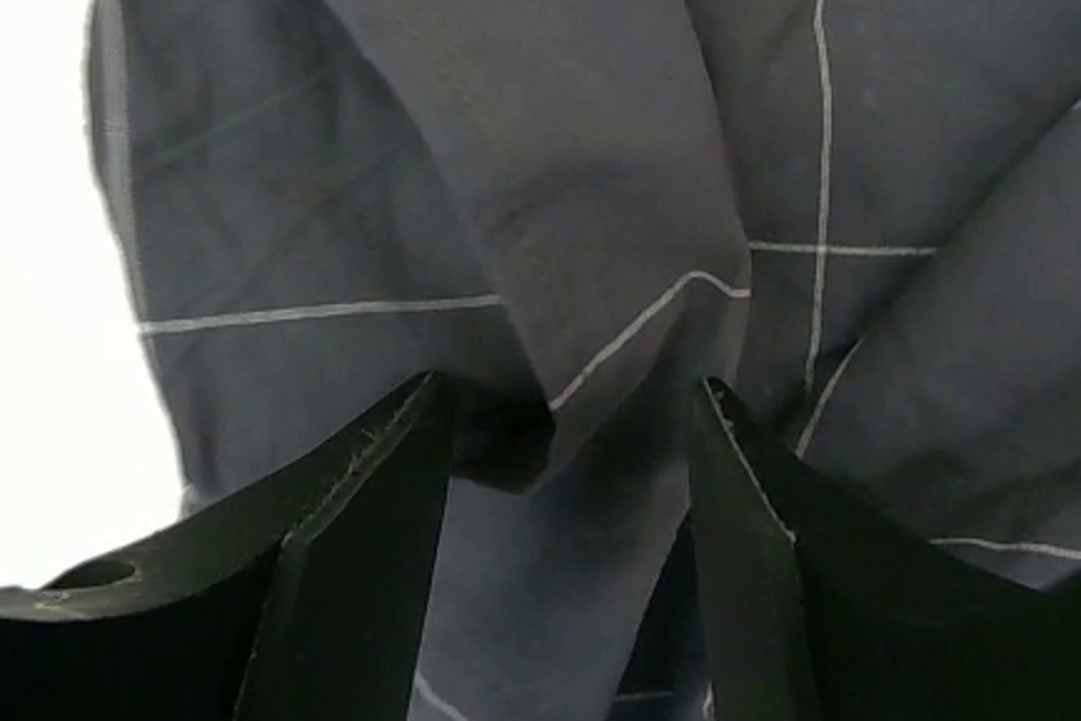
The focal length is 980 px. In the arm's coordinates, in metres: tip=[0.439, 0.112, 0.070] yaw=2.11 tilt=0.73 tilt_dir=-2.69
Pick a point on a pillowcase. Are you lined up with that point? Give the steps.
Pillowcase: pixel (610, 305)
Where the gripper would land if lowered straight down: (564, 386)
Gap right in the picture ≈ 0.007 m
Gap up in the picture ≈ 0.012 m
Picture right, in the arm's axes = (cos(yaw), sin(yaw)) = (cos(2.11), sin(2.11)) = (-0.513, 0.858)
Picture up, in the arm's axes = (-sin(yaw), cos(yaw)) = (-0.858, -0.513)
Move = gap right * picture right + gap up * picture up = 0.007 * (-0.513, 0.858) + 0.012 * (-0.858, -0.513) = (-0.014, 0.000) m
New position = tip + move = (0.439, 0.112) + (-0.014, 0.000) = (0.425, 0.112) m
Distance to move = sqrt((-0.014)^2 + 0.000^2) = 0.014 m
Lined up (within 0.02 m)? 0.014 < 0.02, so yes
